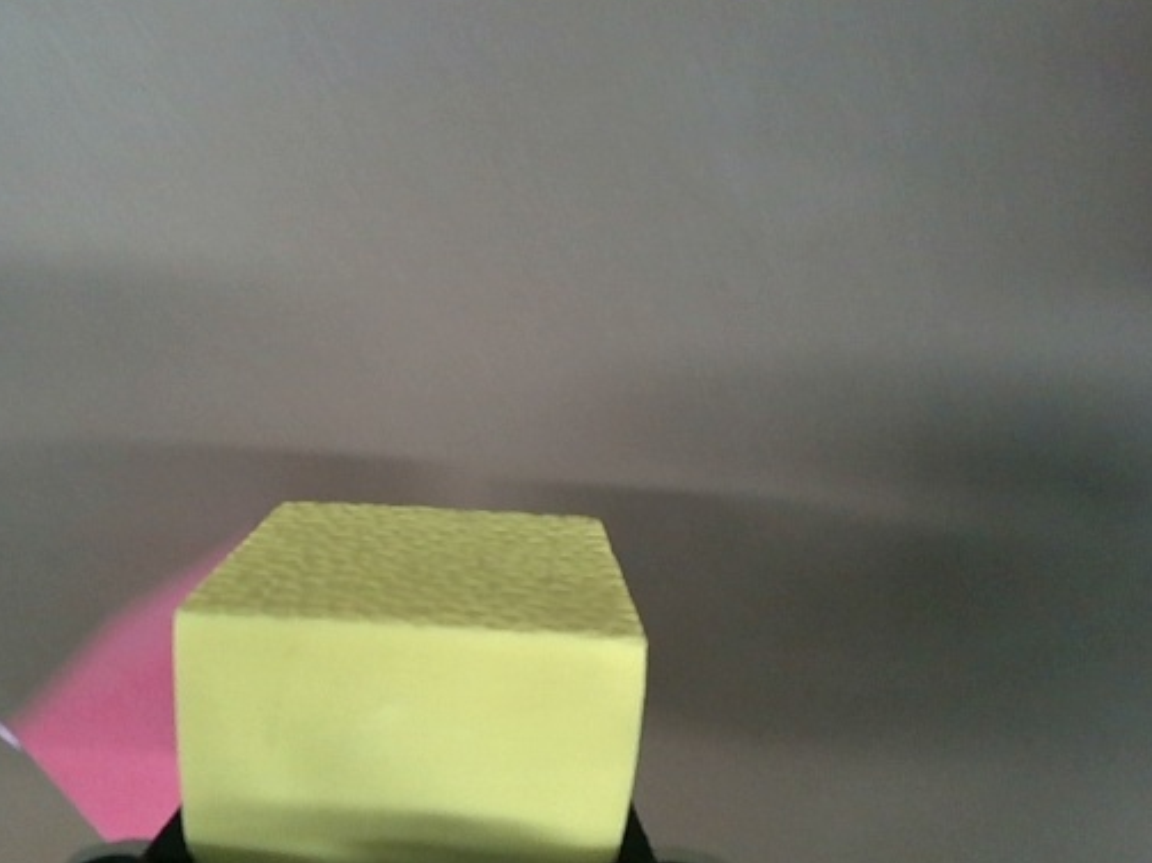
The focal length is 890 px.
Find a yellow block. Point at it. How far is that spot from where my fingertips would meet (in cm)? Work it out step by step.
Where the fingertips would meet: at (416, 823), depth: about 16.4 cm
Yellow block: at (411, 683), depth: about 10.9 cm
Ahead = object depth - fingertip depth = 10.9 - 16.4 = -5.5 cm
Right of the fingertips: about 0.3 cm
Down from the fingertips: about -3.8 cm
Straight-line distance = sqrt(ahead^2 + right^2 + down^2) = sqrt((-5.5)^2 + 0.3^2 + (-3.8)^2) = 6.7 cm
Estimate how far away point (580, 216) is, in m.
0.233
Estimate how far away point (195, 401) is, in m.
0.249
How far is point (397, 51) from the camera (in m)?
0.223
